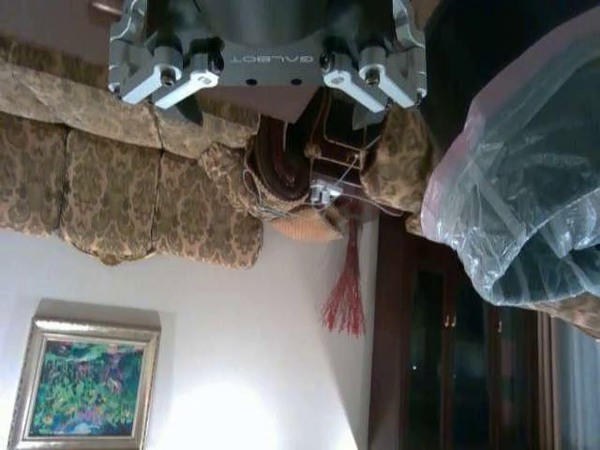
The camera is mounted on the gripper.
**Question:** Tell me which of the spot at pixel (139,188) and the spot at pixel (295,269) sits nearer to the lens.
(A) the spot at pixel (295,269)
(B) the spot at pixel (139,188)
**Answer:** (B) the spot at pixel (139,188)

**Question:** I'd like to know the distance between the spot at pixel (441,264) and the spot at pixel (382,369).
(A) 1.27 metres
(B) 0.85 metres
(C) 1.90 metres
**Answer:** (B) 0.85 metres

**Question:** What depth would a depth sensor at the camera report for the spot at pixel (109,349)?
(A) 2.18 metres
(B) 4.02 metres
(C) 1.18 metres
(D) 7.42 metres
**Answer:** (A) 2.18 metres

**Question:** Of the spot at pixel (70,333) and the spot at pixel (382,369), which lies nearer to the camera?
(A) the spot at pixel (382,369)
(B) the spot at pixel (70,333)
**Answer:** (B) the spot at pixel (70,333)

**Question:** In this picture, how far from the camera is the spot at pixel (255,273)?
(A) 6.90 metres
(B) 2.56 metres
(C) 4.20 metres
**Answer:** (B) 2.56 metres

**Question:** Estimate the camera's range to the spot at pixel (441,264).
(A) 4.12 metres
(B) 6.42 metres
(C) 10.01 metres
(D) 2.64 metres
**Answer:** (D) 2.64 metres

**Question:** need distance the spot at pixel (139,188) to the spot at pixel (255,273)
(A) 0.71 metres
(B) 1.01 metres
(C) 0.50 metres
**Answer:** (B) 1.01 metres

